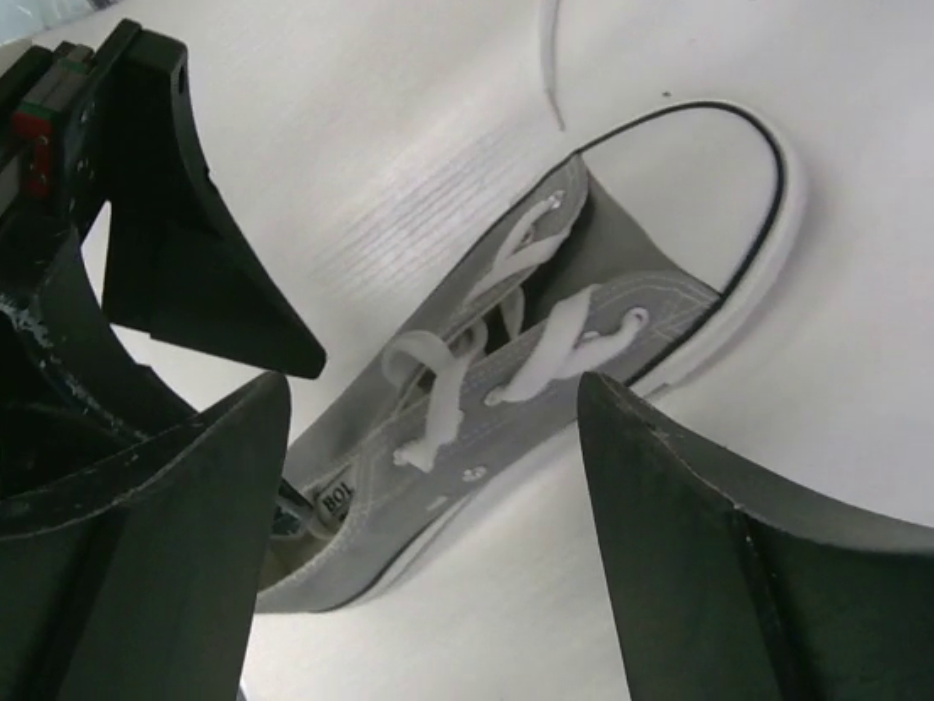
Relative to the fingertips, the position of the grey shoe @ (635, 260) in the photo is higher.
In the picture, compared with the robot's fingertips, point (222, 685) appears lower.
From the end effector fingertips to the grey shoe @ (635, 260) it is 3.7 in.
